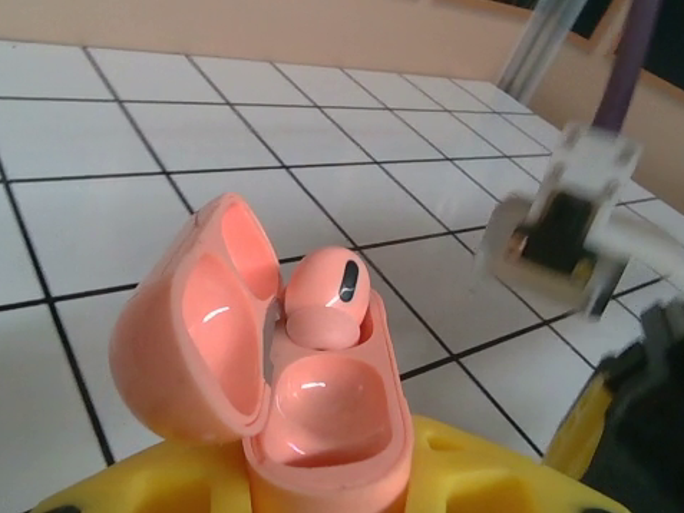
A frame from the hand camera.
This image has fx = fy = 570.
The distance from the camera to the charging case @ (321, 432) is 2.9 in.
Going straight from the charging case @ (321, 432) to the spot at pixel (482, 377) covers 10.9 in.
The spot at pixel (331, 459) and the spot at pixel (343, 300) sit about 1.2 in from each other.
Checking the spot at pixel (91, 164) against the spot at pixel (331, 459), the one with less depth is the spot at pixel (331, 459).
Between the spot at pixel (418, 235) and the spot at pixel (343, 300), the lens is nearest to the spot at pixel (343, 300).
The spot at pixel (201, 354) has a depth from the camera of 2.4 in.
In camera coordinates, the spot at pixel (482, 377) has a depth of 13.2 in.
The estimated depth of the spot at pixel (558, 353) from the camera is 15.0 in.
